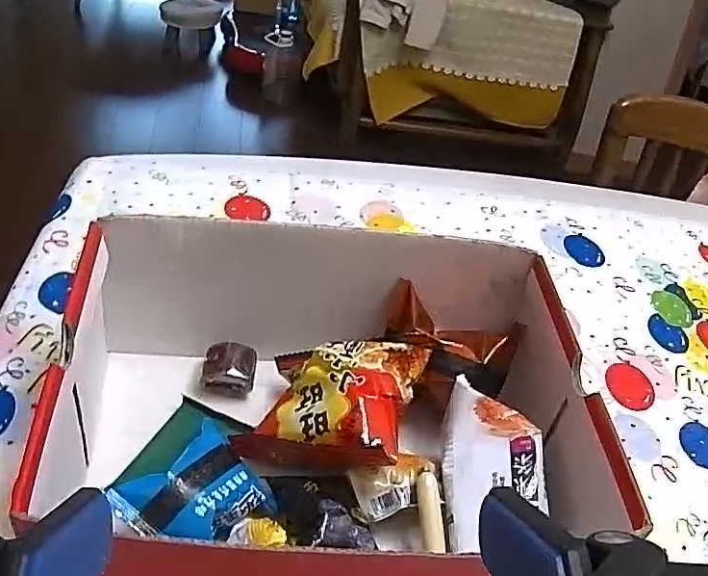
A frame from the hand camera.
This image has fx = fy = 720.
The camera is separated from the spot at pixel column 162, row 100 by 244cm.
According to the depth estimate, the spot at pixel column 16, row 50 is 265cm from the camera.
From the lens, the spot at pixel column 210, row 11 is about 276cm away.
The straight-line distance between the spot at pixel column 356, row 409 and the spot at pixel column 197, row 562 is 13cm.
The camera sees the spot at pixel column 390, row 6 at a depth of 192cm.
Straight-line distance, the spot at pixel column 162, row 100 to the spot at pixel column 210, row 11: 58cm.
